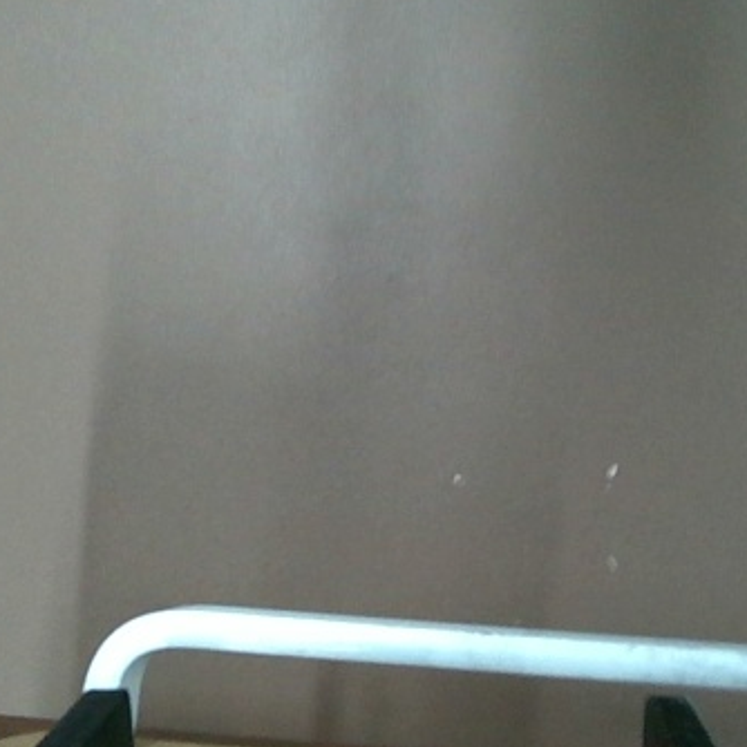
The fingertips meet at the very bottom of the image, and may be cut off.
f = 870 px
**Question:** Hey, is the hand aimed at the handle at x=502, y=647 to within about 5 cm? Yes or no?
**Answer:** Yes

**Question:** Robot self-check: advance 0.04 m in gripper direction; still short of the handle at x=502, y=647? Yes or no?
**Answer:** No

